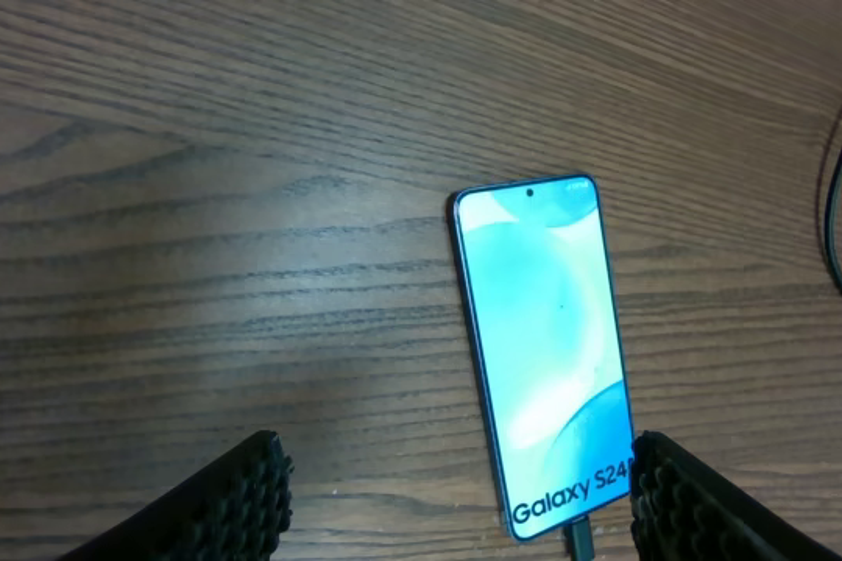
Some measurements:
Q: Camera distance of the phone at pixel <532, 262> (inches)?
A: approx. 9 inches
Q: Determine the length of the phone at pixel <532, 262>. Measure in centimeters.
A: approx. 16 centimeters
